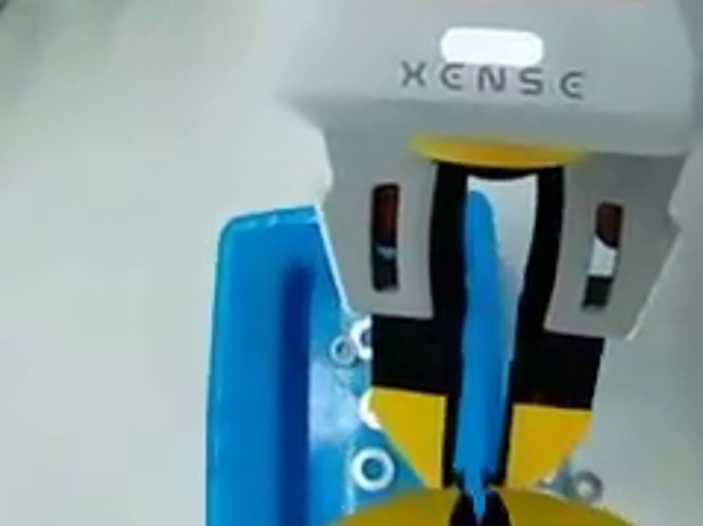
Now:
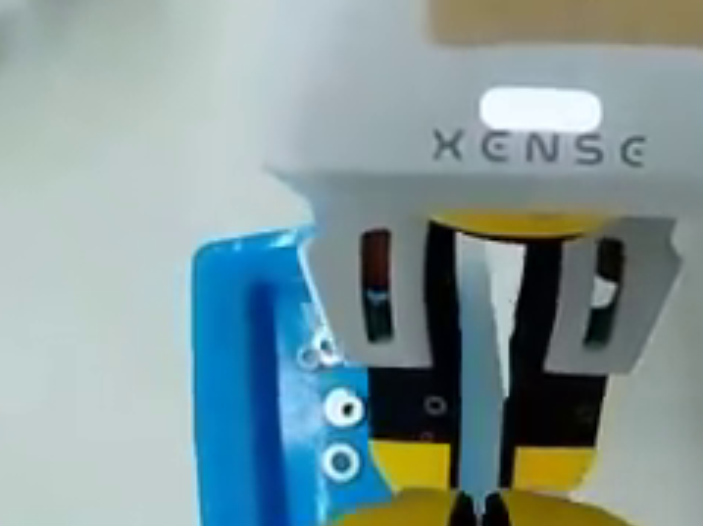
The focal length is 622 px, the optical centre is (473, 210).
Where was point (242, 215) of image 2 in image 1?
[275, 190]
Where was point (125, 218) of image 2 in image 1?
[155, 196]
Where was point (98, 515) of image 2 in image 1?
[104, 512]
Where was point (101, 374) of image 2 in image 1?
[118, 360]
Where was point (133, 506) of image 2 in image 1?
[142, 505]
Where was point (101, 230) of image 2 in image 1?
[129, 208]
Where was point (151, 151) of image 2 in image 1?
[187, 126]
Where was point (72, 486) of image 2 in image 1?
[78, 479]
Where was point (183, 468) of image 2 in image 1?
[199, 467]
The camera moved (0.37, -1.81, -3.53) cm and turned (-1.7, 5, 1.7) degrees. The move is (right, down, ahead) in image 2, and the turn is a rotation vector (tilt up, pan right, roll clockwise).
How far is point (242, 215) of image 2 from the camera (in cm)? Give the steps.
In image 1: (275, 190)
Lens distortion: too large to triangulate
Depth by eye ≈ 35.6 cm
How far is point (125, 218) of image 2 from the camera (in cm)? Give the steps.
In image 1: (155, 196)
Lens distortion: too large to triangulate
Depth by eye ≈ 36.4 cm
